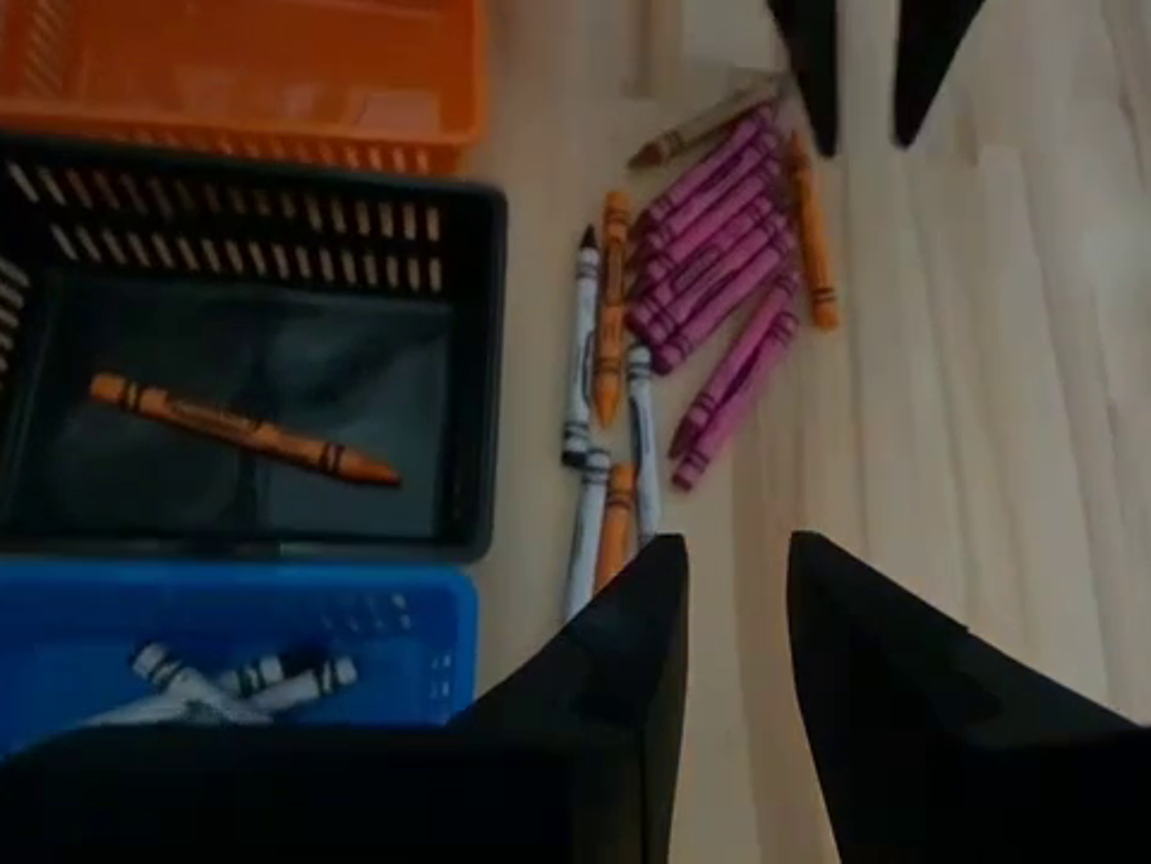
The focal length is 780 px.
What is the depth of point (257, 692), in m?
0.21
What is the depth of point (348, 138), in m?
0.22
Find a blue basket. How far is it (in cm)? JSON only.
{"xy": [15, 634], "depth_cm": 20.5}
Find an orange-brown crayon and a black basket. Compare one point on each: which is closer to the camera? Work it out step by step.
Orange-brown crayon: at (142, 399), depth ≈ 23.1 cm
Black basket: at (281, 289), depth ≈ 25.6 cm
Compare the depths: 23.1 < 25.6
Closer to the camera: orange-brown crayon
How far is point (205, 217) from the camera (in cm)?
22.8
